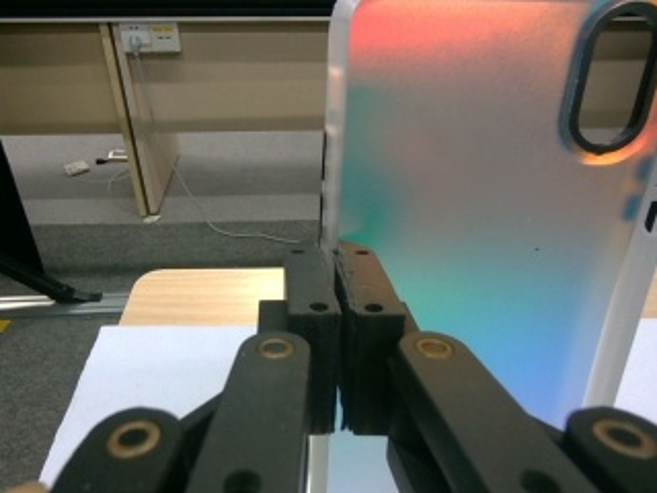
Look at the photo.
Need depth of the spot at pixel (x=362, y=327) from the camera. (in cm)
7.6 centimetres
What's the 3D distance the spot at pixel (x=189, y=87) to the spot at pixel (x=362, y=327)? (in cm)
159.9 centimetres
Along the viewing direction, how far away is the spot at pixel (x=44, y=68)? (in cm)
133.7 centimetres
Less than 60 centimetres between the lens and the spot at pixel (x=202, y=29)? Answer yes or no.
no
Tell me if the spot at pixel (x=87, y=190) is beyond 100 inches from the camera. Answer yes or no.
no
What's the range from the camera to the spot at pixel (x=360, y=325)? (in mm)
76 millimetres
